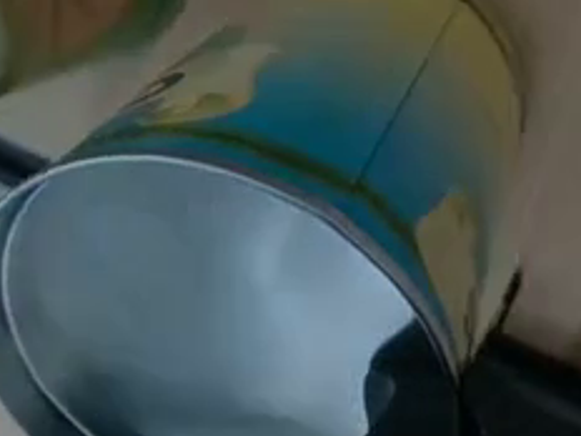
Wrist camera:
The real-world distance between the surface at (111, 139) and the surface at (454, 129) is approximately 57 mm.
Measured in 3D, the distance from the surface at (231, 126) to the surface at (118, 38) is 95 mm.
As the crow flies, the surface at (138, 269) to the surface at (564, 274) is 149 mm.
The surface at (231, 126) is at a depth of 116 mm.
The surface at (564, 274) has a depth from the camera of 243 mm.
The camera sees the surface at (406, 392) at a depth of 92 mm.
